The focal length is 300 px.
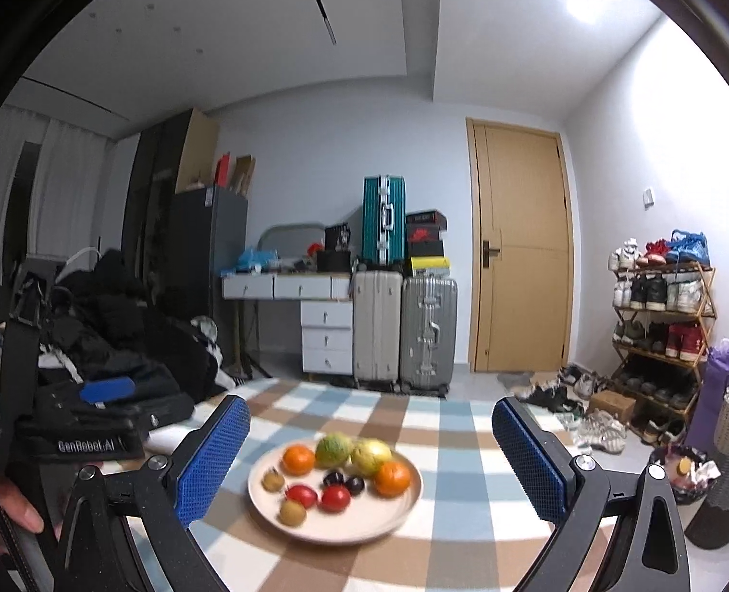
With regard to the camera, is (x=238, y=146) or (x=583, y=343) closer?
(x=583, y=343)

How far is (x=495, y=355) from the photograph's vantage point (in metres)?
2.19

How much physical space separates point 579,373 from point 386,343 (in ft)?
4.88

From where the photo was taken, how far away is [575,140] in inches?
73.12

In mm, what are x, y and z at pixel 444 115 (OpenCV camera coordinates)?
(684, -1592, 2170)

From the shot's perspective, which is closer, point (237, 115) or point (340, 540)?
point (340, 540)

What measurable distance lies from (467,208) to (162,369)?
88.20 inches

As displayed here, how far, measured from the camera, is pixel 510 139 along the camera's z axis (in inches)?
82.48

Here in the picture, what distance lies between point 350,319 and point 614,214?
2.05 metres

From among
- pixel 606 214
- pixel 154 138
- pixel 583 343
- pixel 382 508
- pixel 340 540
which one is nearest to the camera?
pixel 340 540

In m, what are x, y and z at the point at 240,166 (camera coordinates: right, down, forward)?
(-1.136, -1.209, 2.374)

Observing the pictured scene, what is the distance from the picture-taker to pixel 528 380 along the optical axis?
1.94m

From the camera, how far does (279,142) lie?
238.2 centimetres

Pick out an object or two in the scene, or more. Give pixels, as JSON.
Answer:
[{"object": "plate", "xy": [406, 510]}]

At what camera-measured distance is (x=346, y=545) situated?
0.20 m

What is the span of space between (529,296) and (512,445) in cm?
241.4

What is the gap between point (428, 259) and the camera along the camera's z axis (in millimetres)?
1893

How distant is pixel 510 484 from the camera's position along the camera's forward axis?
0.927ft
